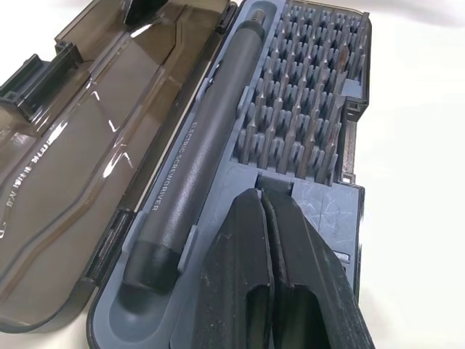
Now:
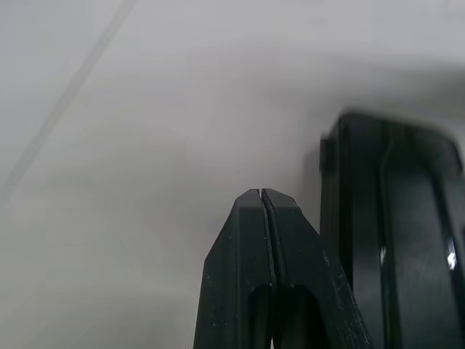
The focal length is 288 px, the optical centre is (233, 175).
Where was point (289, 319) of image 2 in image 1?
on the gripper
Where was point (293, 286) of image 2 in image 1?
on the gripper
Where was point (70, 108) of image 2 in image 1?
out of view
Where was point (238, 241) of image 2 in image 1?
on the gripper
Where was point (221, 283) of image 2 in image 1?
on the gripper
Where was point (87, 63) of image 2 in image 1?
out of view
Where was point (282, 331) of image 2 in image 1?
on the gripper
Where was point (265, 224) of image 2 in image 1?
on the gripper
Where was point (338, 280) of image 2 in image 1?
on the gripper
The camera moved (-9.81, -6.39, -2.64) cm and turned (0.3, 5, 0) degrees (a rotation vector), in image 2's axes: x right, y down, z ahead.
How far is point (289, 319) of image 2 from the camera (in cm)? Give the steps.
In image 1: it moves with the camera, so can't triangulate
Estimated depth: about 5.8 cm
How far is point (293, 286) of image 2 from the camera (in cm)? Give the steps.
In image 1: it moves with the camera, so can't triangulate
Estimated depth: about 5.5 cm
